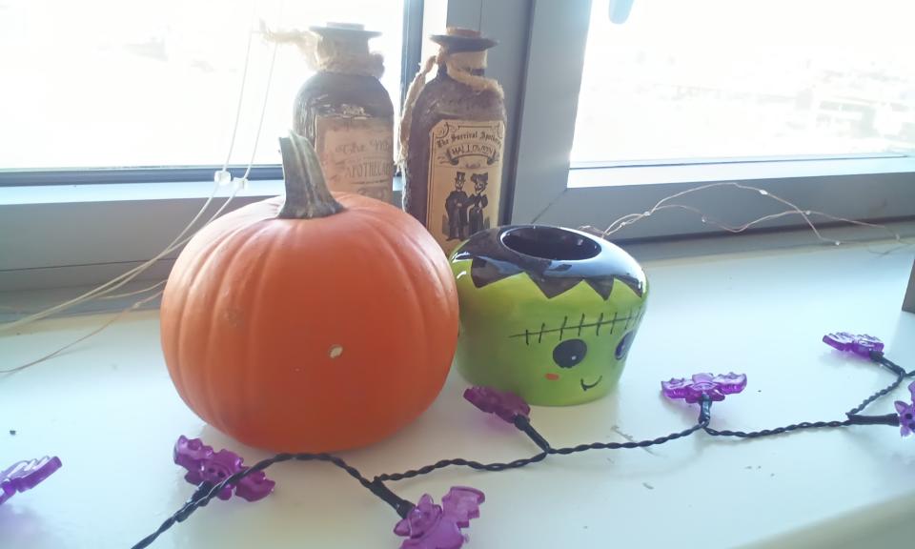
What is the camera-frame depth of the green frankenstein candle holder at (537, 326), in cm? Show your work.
Edges: (456, 290), (649, 290)
Physical span parallel to the image plane: about 13.6 cm
Span in pixels = 649 - 456 = 193 px
Focal length: about 660 px
Depth = focal length * physical span / span in pixels = 660 * 13.6 / 193 = 46.5 cm
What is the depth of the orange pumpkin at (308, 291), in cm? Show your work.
Edges: (194, 235), (428, 407)
Physical span parallel to the image plane: about 16.8 cm
Span in pixels = sqrt((428 - 194)^2 + (407 - 235)^2) = 290 px
Depth = focal length * physical span / span in pixels = 660 * 16.8 / 290 = 38.2 cm
